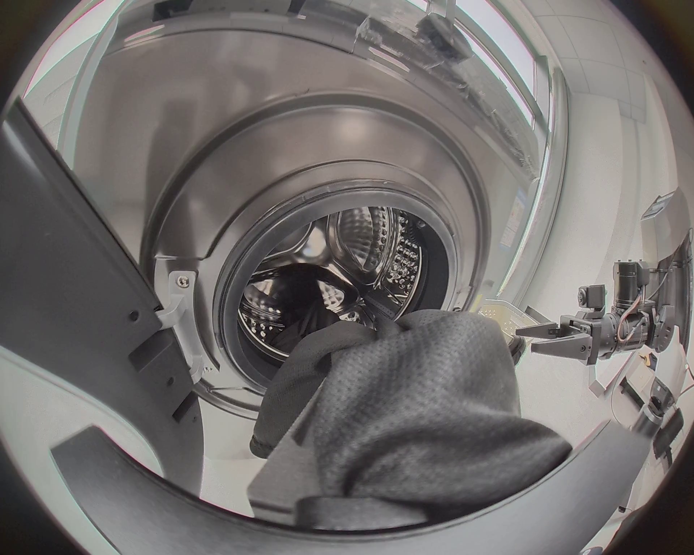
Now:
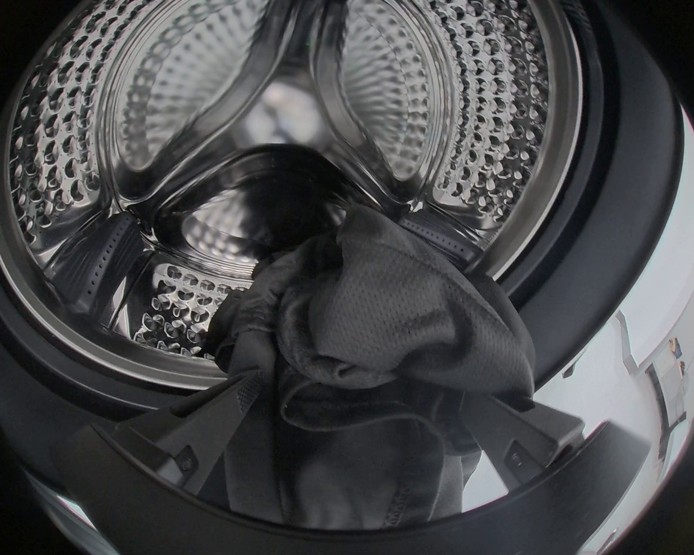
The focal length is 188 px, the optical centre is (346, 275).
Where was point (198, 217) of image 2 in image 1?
[257, 285]
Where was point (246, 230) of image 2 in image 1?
[281, 295]
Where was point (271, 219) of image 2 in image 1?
[295, 291]
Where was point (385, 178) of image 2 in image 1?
[356, 272]
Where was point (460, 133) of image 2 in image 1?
[396, 249]
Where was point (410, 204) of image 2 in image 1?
[372, 284]
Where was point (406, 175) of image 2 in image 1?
[369, 270]
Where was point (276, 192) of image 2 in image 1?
[301, 278]
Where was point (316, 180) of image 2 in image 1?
[321, 274]
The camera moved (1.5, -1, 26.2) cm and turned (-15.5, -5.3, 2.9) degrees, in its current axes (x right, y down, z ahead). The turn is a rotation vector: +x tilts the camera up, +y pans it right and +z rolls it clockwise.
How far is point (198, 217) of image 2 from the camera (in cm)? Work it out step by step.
In image 1: (257, 285)
Lens distortion: too large to triangulate
Depth ≈ 21.3 cm
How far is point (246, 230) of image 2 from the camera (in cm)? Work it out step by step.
In image 1: (281, 295)
Lens distortion: too large to triangulate
Depth ≈ 25.8 cm
